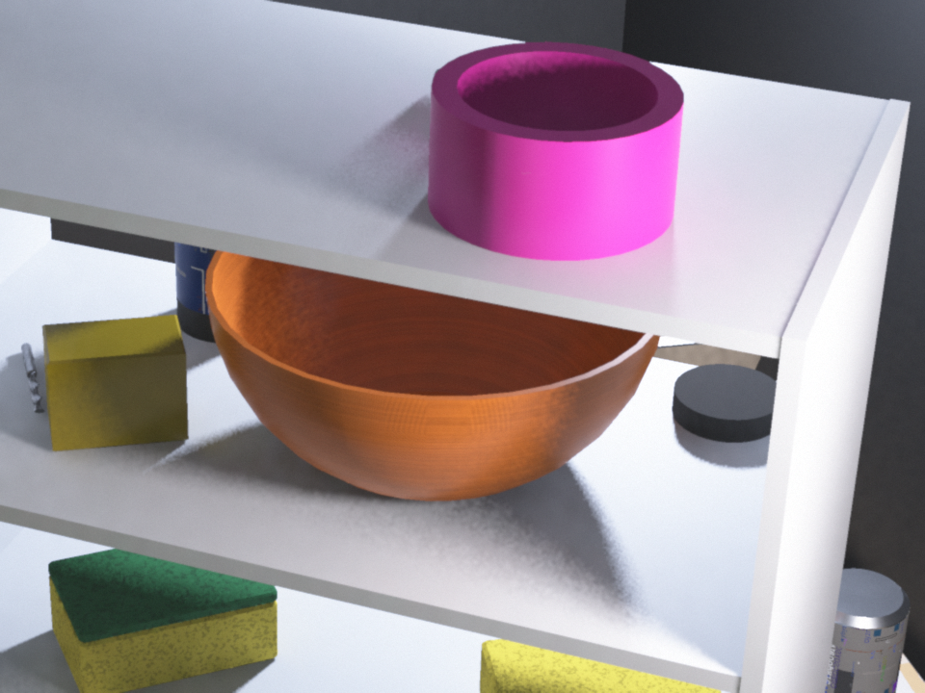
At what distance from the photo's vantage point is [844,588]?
1.211m

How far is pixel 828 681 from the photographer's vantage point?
1.211m

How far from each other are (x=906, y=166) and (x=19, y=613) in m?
0.581

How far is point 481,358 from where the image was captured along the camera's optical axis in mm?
1039

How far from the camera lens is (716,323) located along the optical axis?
793 millimetres

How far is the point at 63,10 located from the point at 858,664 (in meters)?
0.537

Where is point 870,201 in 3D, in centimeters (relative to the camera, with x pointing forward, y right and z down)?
(89.4, 16.2, -5.8)

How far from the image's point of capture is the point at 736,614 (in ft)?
2.934

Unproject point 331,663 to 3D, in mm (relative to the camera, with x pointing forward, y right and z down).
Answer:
(1099, -64, 155)

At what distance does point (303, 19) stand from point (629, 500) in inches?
10.56

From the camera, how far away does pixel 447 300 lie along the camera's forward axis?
1.048m

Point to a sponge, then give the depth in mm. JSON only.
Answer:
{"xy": [155, 620], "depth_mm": 1058}

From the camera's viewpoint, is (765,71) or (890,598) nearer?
(890,598)

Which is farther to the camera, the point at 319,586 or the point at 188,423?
the point at 188,423

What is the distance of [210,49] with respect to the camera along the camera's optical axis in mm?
996

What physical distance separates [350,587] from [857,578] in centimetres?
41.0

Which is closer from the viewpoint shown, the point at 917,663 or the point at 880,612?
the point at 880,612

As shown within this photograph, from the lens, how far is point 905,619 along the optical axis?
47.18 inches

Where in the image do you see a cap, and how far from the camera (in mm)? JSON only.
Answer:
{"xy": [725, 402], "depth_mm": 1013}
